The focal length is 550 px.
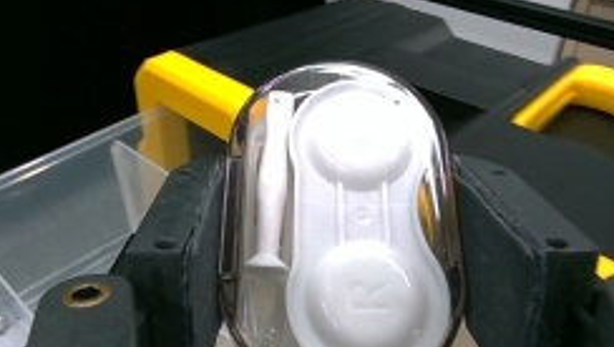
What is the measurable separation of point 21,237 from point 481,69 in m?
0.207

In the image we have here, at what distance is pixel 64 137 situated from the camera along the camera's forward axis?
1423mm

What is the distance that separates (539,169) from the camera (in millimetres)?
175

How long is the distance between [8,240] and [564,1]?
1.268 meters

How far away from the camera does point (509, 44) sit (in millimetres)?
1356

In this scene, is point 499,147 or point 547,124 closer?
point 499,147

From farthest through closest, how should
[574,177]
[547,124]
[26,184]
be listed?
[547,124] → [26,184] → [574,177]

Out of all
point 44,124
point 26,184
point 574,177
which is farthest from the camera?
point 44,124

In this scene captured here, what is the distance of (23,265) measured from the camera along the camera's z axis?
0.214 m

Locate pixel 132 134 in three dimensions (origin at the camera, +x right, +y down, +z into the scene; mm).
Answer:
(-75, -17, 232)

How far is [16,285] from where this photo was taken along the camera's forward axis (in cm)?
21.5

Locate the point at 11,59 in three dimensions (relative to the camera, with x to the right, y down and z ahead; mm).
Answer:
(-679, -263, 1226)

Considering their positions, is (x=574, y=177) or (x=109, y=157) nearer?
(x=574, y=177)

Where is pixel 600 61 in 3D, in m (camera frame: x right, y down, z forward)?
(0.673, -0.258, 1.268)

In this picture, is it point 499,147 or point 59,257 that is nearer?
point 499,147

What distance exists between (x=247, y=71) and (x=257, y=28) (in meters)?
0.050

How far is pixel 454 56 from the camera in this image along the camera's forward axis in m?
0.259

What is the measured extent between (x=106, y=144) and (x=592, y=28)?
3.197 feet

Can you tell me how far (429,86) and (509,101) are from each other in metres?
0.031

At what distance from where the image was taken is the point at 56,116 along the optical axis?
137.6cm

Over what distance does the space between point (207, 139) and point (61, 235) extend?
78 millimetres

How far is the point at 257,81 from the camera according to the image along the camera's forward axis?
0.219 m

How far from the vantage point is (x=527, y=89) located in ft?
0.725
